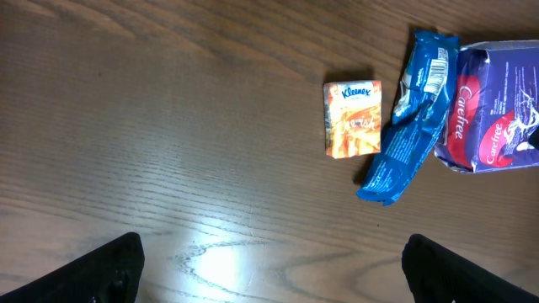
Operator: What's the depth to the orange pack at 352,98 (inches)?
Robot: 10.2in, roughly.
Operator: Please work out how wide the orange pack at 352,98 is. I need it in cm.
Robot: Somewhere near 5.5cm.
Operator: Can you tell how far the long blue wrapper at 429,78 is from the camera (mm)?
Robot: That's 268mm.
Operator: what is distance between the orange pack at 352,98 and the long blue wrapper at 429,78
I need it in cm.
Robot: It comes to 8.3cm.
